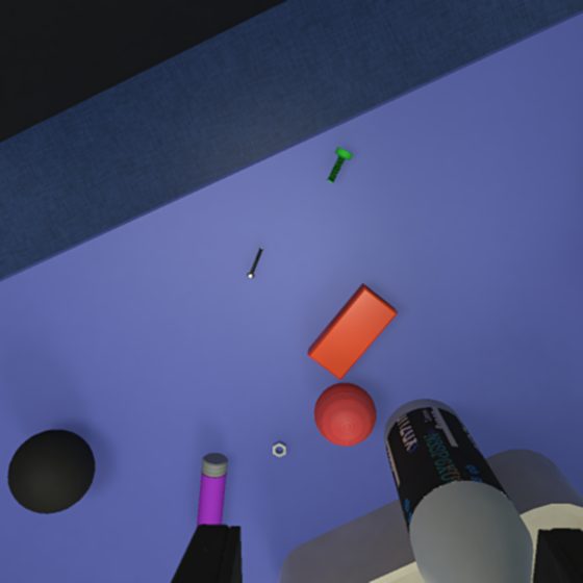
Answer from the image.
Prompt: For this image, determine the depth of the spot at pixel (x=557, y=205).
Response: 14.5 inches

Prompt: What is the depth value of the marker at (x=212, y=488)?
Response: 15.7 inches

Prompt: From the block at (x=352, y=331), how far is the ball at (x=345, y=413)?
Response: 2.1 inches

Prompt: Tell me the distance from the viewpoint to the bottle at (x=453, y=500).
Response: 10.9 inches

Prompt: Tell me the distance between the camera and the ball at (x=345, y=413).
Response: 14.1 inches

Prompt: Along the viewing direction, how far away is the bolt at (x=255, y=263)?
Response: 14.9 inches

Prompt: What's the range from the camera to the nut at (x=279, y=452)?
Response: 16.1 inches

